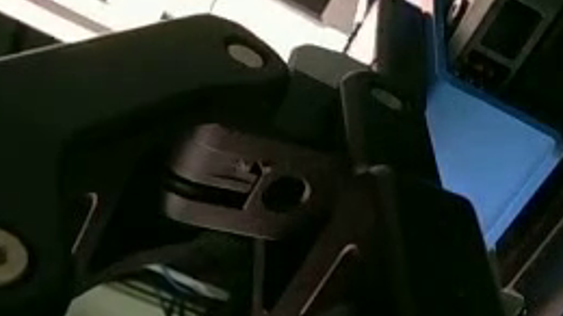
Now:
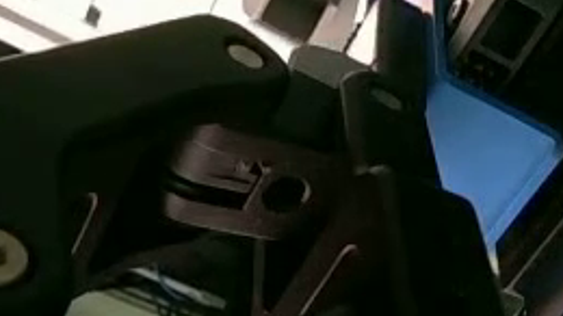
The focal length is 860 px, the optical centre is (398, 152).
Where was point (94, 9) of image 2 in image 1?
out of view
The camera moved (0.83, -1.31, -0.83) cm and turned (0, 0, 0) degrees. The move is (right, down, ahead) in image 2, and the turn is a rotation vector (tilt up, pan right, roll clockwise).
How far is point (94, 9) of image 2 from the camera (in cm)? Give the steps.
Match in image 1: out of view, so can't triangulate
Estimated depth ≈ 50.1 cm
